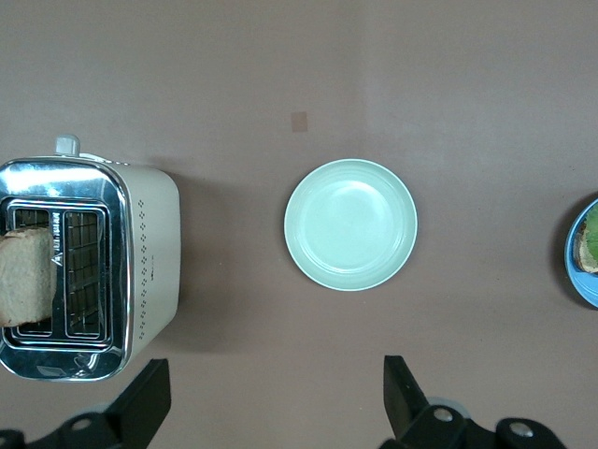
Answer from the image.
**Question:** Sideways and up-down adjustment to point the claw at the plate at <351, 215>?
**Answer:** Right: 8.6 cm, up: 4.7 cm

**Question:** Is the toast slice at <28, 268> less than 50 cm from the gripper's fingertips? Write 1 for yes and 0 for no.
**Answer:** 1

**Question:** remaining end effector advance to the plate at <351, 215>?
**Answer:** 39.7 cm

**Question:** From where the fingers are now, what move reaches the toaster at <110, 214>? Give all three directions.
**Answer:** Left: 19.2 cm, up: 5.8 cm, forward: 22.1 cm

